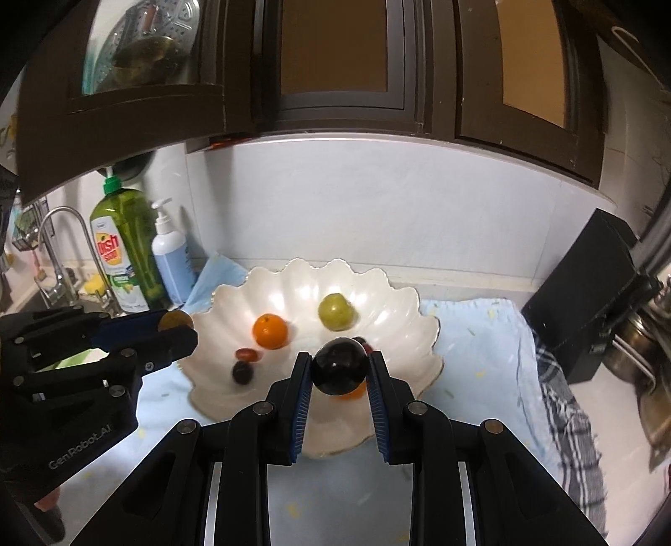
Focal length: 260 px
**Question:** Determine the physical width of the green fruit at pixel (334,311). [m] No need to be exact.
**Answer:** 0.05 m.

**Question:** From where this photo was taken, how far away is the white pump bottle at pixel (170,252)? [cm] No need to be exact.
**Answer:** 34 cm.

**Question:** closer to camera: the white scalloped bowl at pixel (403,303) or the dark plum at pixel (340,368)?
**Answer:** The dark plum.

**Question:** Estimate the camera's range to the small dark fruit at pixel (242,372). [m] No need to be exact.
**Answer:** 0.26 m.

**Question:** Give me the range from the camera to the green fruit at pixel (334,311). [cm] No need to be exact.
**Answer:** 33 cm.

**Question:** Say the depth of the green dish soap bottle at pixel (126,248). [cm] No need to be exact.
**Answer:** 29 cm.

